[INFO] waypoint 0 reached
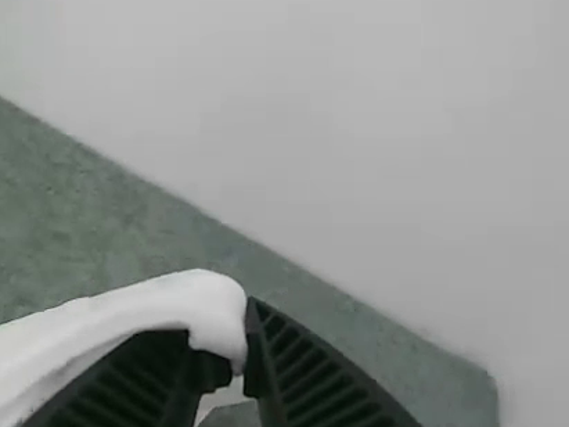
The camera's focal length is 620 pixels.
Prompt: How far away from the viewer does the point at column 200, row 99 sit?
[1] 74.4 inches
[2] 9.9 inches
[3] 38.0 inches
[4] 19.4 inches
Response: 4

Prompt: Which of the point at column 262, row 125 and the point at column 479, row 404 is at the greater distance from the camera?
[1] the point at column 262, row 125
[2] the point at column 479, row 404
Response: 2

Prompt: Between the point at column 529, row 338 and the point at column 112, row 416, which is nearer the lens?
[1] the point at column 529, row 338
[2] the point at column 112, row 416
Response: 2

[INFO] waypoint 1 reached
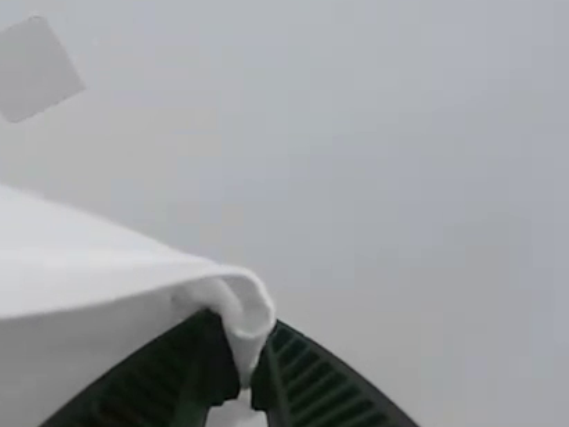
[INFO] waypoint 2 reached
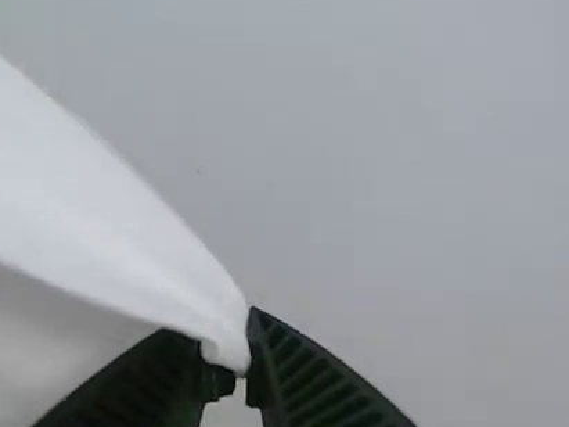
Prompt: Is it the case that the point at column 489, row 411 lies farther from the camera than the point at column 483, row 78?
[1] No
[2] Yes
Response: 2

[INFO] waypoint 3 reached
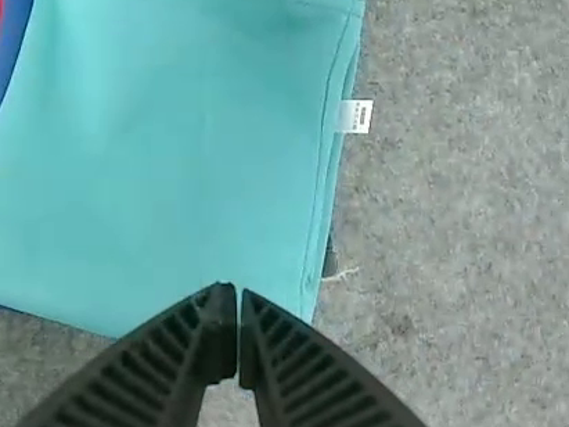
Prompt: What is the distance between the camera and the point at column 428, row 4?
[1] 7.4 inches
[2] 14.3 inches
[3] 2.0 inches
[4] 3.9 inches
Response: 2

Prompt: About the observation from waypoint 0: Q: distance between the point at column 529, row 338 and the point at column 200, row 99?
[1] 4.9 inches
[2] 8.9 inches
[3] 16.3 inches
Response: 3

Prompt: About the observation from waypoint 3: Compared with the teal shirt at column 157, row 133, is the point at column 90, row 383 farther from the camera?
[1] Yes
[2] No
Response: 2

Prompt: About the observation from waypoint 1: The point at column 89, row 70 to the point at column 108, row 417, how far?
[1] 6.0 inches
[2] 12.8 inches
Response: 1

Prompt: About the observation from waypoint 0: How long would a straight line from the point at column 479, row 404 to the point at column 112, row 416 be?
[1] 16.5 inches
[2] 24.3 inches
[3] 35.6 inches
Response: 2

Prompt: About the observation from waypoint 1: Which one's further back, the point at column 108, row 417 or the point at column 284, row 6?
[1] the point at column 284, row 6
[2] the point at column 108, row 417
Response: 1

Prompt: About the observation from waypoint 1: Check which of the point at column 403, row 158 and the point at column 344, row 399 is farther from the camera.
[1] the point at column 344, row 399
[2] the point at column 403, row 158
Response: 2

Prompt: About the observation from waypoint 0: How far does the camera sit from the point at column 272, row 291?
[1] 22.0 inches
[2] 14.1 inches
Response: 1

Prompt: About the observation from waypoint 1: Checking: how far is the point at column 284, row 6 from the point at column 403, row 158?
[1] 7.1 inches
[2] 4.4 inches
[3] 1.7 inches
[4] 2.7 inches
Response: 4

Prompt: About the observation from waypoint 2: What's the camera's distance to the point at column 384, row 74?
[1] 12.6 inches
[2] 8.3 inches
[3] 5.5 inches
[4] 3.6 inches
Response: 1

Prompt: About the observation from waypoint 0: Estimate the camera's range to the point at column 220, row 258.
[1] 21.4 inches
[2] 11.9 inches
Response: 1

